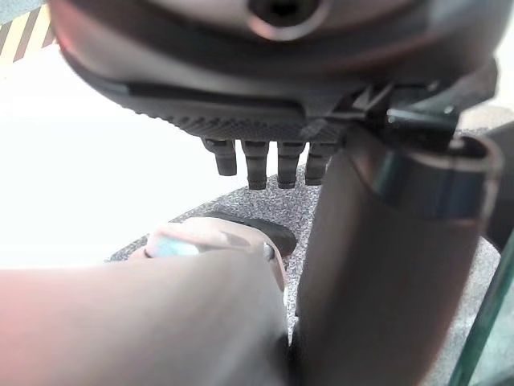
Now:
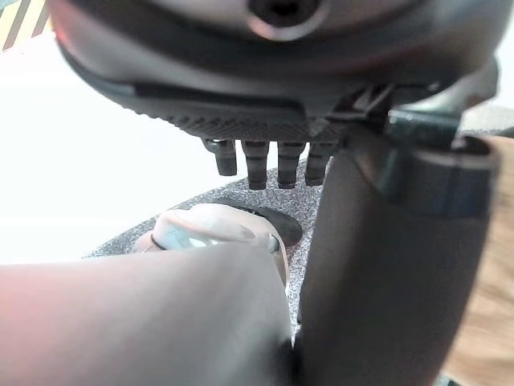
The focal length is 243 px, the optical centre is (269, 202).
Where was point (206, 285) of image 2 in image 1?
[183, 327]
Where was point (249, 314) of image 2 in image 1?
[229, 354]
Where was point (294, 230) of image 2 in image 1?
[287, 239]
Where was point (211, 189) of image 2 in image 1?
[202, 204]
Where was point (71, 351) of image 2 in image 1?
out of view
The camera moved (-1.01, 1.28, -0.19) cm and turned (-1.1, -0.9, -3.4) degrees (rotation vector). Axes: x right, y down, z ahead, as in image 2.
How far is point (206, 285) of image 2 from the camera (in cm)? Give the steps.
In image 1: (183, 327)
Lens distortion: small
Without the rotation = (183, 327) rotated by (1.1, 0.9, 3.4) degrees = (181, 315)
Disparity in y = 315 − 285 = 30 px
Pixels from centre = 315 − 202 = 113 px
Depth = (focal length × move down − pixels from centre × move ahead) ÷ disparity = (243 × 1.28 − 113 × (-0.19)) ÷ 30 = (311.04 − (-21.47)) ÷ 30 = 332.51 ÷ 30 = 11.1 cm
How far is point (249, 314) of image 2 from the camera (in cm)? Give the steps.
In image 1: (229, 354)
Lens distortion: small
Without the rotation = (229, 354) rotated by (1.1, 0.9, 3.4) degrees = (225, 345)
Disparity in y = 345 − 314 = 31 px
Pixels from centre = 345 − 202 = 143 px
Depth = (focal length × move down − pixels from centre × move ahead) ÷ disparity = (243 × 1.28 − 143 × (-0.19)) ÷ 31 = (311.04 − (-27.17)) ÷ 31 = 338.21 ÷ 31 = 10.9 cm
